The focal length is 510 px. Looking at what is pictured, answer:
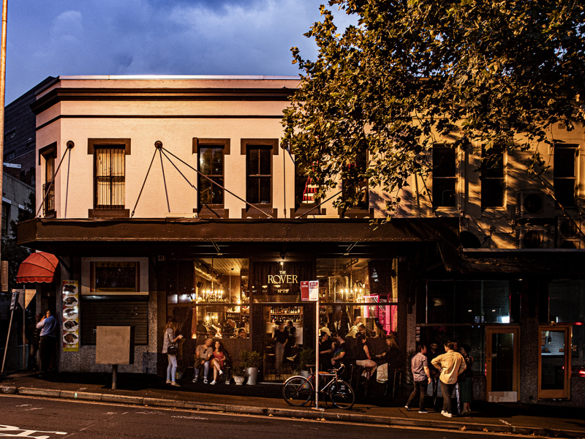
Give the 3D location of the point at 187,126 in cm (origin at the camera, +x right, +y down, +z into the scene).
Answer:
(-314, -276, 1525)

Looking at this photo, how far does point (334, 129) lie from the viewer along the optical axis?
38.8 ft

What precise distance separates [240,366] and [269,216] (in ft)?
14.1

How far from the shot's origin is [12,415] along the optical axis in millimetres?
9573

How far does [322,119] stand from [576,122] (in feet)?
22.2

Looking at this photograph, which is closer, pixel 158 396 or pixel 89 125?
pixel 158 396

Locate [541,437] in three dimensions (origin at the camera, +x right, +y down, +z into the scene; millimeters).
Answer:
(5161, 4510, 10670)

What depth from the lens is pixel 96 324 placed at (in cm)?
1505

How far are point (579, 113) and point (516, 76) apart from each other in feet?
4.96

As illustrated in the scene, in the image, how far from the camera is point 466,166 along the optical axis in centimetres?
1488

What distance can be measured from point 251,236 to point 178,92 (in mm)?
5367

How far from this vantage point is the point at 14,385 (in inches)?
494

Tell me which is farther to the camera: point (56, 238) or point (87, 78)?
point (87, 78)

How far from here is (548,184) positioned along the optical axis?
48.4 ft

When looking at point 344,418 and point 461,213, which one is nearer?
point 344,418

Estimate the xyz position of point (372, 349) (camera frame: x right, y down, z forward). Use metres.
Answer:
(2.27, 3.69, 14.57)

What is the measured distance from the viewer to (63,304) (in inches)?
592

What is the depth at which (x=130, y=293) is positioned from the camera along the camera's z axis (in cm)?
1503

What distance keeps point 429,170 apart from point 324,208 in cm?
440

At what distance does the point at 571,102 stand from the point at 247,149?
30.2 ft

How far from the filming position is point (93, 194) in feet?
49.6
